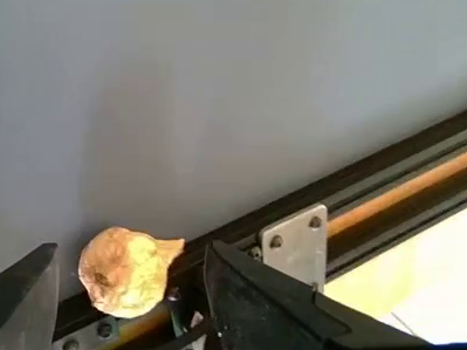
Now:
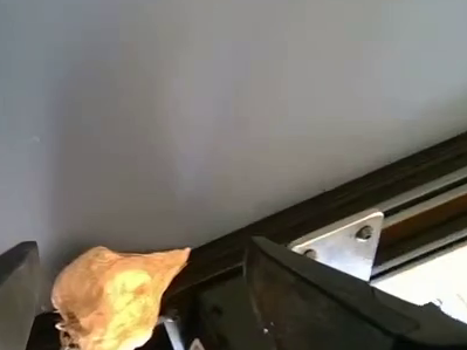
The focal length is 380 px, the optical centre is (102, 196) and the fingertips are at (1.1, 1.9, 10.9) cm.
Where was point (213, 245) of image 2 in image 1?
[201, 238]
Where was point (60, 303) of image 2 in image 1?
[87, 269]
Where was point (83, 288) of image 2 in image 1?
[108, 250]
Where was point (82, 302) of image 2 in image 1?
[108, 261]
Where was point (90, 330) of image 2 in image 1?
[116, 283]
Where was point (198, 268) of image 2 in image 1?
[193, 255]
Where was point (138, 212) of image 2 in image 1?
[146, 201]
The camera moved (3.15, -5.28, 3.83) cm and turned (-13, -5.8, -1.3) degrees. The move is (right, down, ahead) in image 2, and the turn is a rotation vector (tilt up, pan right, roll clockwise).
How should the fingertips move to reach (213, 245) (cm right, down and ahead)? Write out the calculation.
In image 1: (201, 238)
Lens distortion: small
With the camera's turn undone = (201, 238) rotated by (13, 5.8, 1.3) degrees = (243, 154)
Disparity in y = 154 - 245 = -91 px
Pixels from centre = 154 - 196 = -42 px
Depth = (focal length * move down - pixels from centre * move ahead) / disparity = (380 * (-5.28) - (-42) * 3.83) / (-91) = (-2006.4 - (-160.86)) / (-91) = -1845.54 / (-91) = 20.3 cm
Right of the camera = (x - centre x) * depth / focal length = (213 - 102) * 20.3 / 380 = 5.9 cm
Down from the camera = (y - centre y) * depth / focal length = (245 - 196) * 20.3 / 380 = 2.6 cm
From the fingertips = (right, down, depth) - fingertips = (5.9, 2.6, 20.3) - (1.1, 1.9, 10.9) = (4.8, 0.7, 9.4) cm
Between the fingers? no
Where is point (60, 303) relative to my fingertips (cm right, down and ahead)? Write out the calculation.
In image 1: (87, 269)
Lens distortion: small
With the camera's turn undone = (87, 269) rotated by (13, 5.8, 1.3) degrees = (125, 182)
Disparity in y = 182 - 303 = -121 px
Pixels from centre = 182 - 196 = -14 px
Depth = (focal length * move down - pixels from centre * move ahead) / disparity = (380 * (-5.28) - (-14) * 3.83) / (-121) = (-2006.4 - (-53.62)) / (-121) = -1952.78 / (-121) = 16.1 cm
Right of the camera = (x - centre x) * depth / focal length = (60 - 102) * 16.1 / 380 = -1.8 cm
Down from the camera = (y - centre y) * depth / focal length = (303 - 196) * 16.1 / 380 = 4.5 cm
From the fingertips = (right, down, depth) - fingertips = (-1.8, 4.5, 16.1) - (1.1, 1.9, 10.9) = (-2.9, 2.6, 5.2) cm
Between the fingers? no
